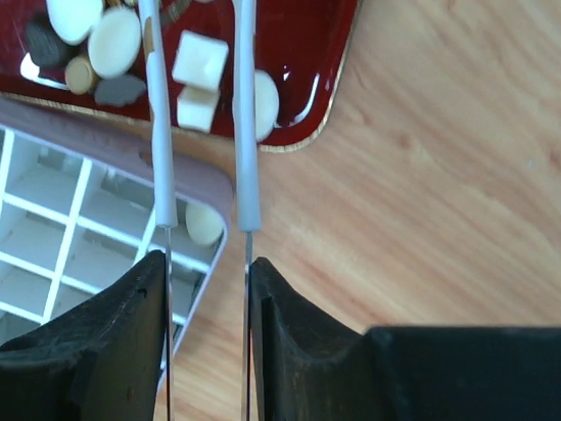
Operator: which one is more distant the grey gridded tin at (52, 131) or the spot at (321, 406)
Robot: The grey gridded tin at (52, 131).
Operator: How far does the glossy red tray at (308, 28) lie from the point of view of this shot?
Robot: Around 10.3 inches.
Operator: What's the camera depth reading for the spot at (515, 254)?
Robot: Around 13.3 inches.
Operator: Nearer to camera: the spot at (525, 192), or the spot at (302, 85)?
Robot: The spot at (302, 85).
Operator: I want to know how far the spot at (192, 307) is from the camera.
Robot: Around 11.0 inches.
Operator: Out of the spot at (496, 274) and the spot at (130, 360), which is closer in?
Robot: The spot at (130, 360).
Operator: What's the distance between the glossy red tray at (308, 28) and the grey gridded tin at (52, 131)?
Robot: Around 6.3 inches.
